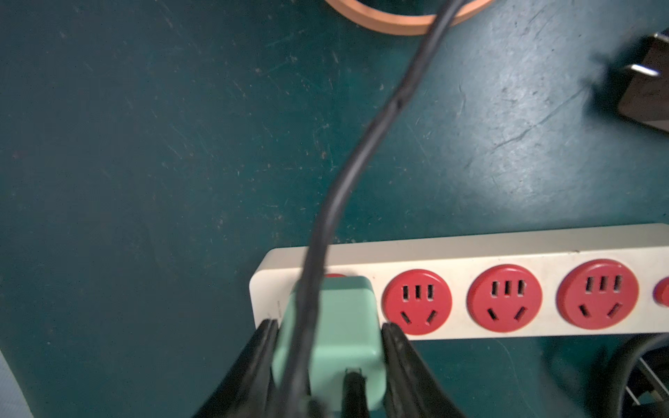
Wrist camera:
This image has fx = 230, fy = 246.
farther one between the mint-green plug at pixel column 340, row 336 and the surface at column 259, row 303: the surface at column 259, row 303
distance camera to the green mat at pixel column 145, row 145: 14.2 cm
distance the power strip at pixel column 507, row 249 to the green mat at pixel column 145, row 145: 21.4 cm
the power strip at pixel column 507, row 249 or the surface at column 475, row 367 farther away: the surface at column 475, row 367
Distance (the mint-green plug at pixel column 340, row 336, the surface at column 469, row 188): 11.0 cm
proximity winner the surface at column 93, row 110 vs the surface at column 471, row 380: the surface at column 93, row 110
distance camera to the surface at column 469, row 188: 13.8 cm
